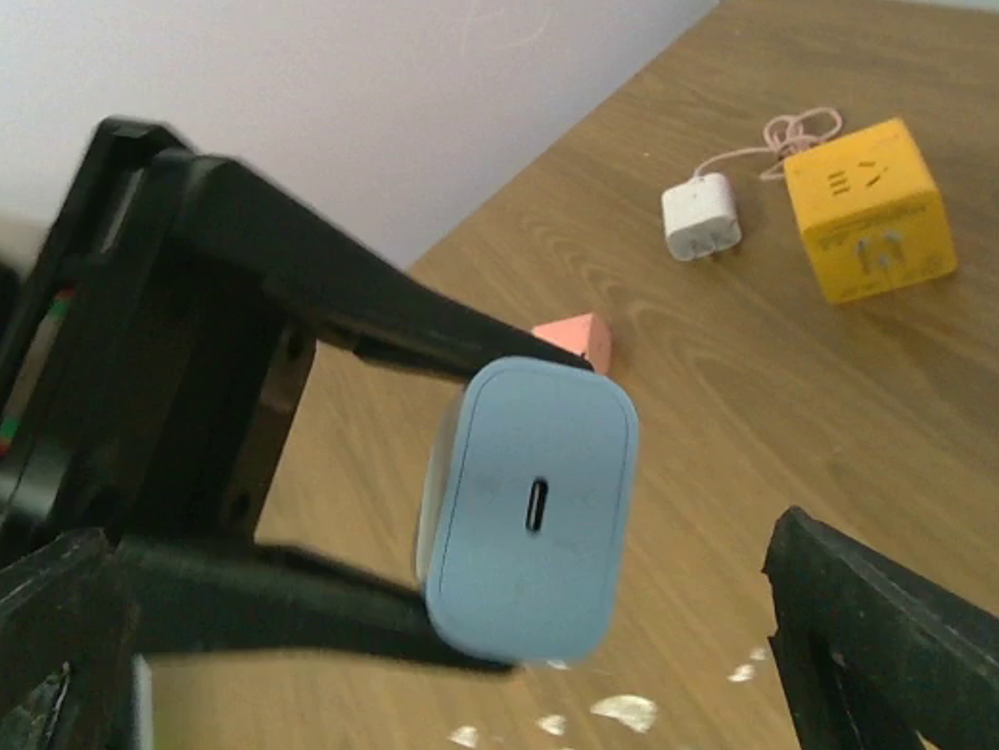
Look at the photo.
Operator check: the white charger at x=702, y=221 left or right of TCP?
Right, judging by the image.

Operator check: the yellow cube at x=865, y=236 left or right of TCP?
Right, judging by the image.

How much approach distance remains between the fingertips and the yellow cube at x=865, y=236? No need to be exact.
Roughly 264 mm ahead of the tips.

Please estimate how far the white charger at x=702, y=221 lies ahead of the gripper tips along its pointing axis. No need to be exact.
I'd say 358 mm.

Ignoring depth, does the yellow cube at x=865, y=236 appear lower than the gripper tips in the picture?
No.

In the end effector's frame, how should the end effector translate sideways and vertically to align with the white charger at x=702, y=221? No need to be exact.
Go 154 mm to the right and 80 mm down.

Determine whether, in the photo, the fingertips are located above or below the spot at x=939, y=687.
The fingertips appear above the spot at x=939, y=687 in the photo.

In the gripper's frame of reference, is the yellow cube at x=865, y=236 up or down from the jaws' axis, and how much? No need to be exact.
The gripper's vertical error to the yellow cube at x=865, y=236, expressed in its own frame, is 55 mm down.

